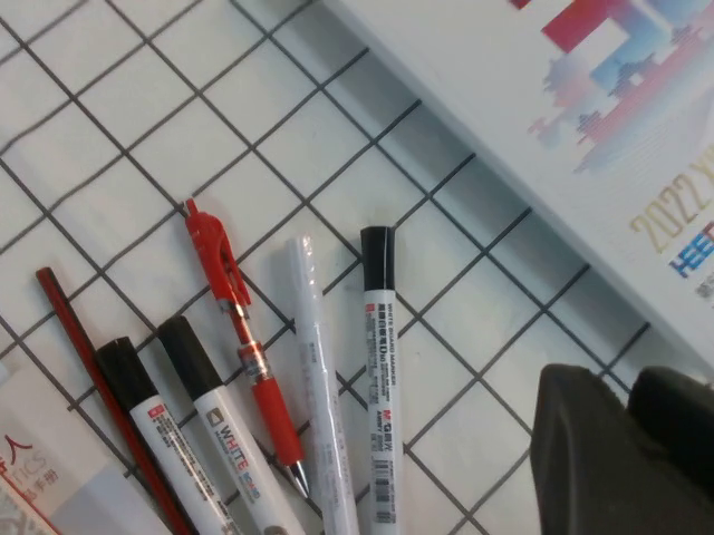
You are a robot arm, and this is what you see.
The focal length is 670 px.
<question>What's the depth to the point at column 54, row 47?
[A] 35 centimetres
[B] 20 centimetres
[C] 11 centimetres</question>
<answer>A</answer>
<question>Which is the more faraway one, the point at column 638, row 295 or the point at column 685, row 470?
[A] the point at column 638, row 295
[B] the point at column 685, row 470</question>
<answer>A</answer>
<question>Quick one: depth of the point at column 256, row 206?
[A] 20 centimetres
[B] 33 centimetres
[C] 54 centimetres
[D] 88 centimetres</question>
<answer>B</answer>
